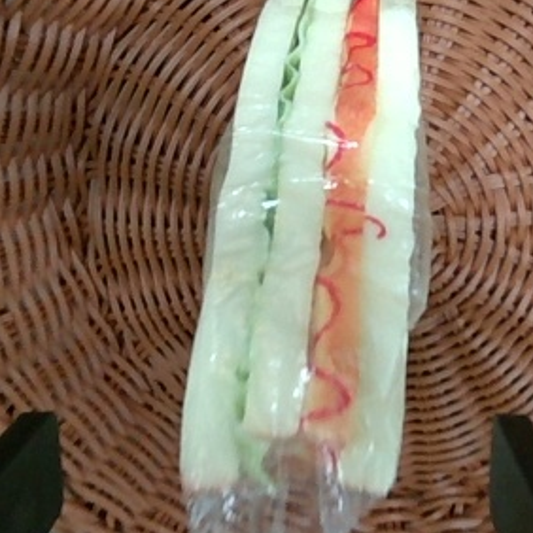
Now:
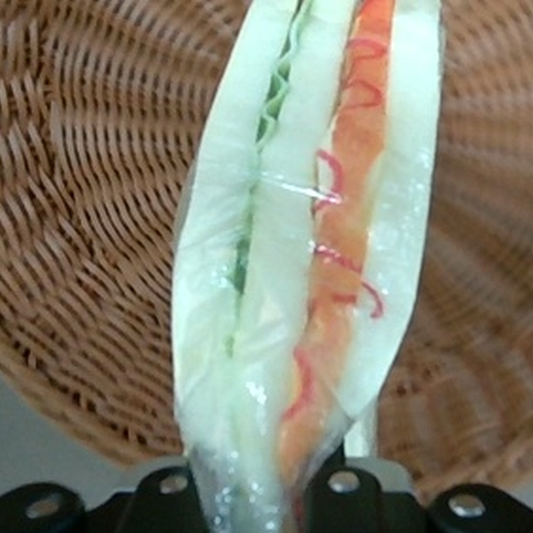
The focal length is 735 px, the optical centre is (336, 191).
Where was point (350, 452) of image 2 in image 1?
moved
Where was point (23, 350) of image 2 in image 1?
hidden
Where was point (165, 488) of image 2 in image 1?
on the gripper
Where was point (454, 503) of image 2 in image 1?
on the gripper
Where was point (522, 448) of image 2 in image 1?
out of view
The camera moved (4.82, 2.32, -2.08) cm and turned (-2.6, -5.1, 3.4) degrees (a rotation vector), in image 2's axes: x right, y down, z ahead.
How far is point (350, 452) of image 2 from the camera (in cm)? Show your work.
Same point in image 1: it moved, so can't triangulate
Depth ≈ 13.5 cm
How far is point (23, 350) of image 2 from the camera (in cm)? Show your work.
Same point in image 1: hidden, so can't triangulate
Depth ≈ 27.6 cm
